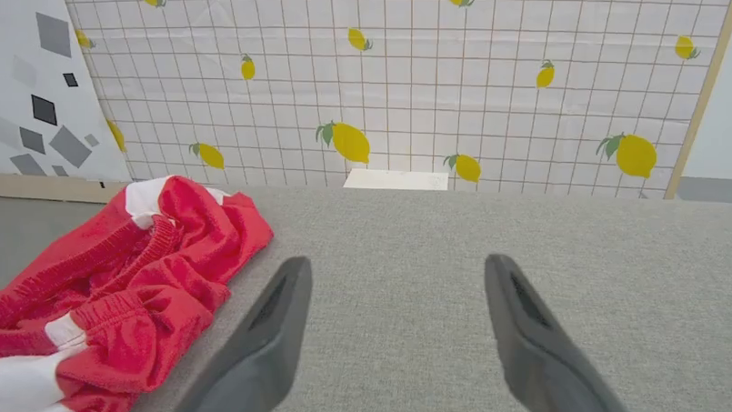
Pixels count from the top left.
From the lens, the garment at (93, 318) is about 23.2 centimeters away.
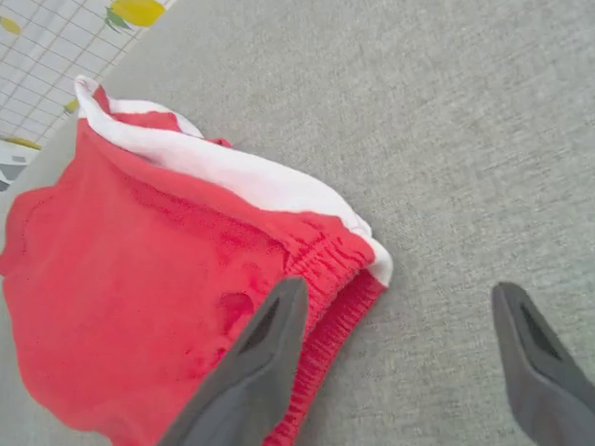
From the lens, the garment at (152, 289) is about 22.2 centimeters away.
